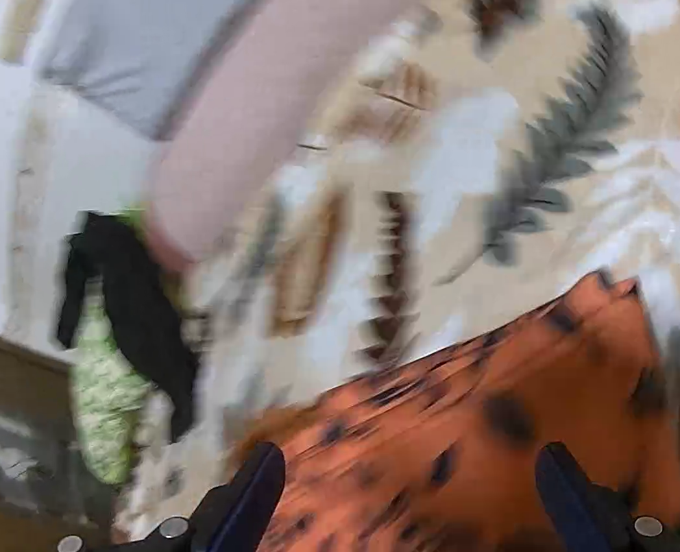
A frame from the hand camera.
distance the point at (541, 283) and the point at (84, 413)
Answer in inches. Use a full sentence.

Between the point at (541, 283) and the point at (84, 413), the distance is 31.0 inches.

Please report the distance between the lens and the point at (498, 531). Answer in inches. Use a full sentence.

The point at (498, 531) lies at roughly 4.3 inches from the camera.

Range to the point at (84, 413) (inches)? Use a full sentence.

The image puts the point at (84, 413) at a depth of 24.6 inches.

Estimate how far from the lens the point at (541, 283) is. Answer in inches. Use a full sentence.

The distance from the camera to the point at (541, 283) comes out to 6.5 inches.

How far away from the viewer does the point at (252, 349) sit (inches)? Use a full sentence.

Relative to the camera, the point at (252, 349) sits at a depth of 15.8 inches.

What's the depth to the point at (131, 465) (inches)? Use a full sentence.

The estimated depth of the point at (131, 465) from the camera is 28.0 inches.

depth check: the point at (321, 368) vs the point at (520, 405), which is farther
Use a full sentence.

For the point at (321, 368) versus the point at (520, 405), the deeper object is the point at (321, 368).

